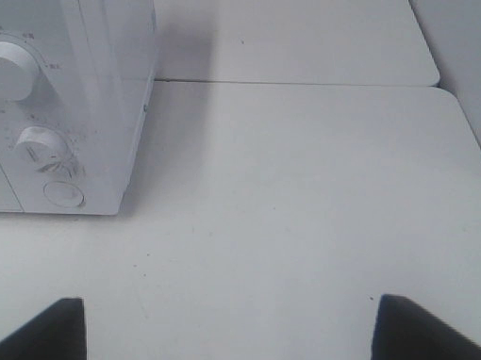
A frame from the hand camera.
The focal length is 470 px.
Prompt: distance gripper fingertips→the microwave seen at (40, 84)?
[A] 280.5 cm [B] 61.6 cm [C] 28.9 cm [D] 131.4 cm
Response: C

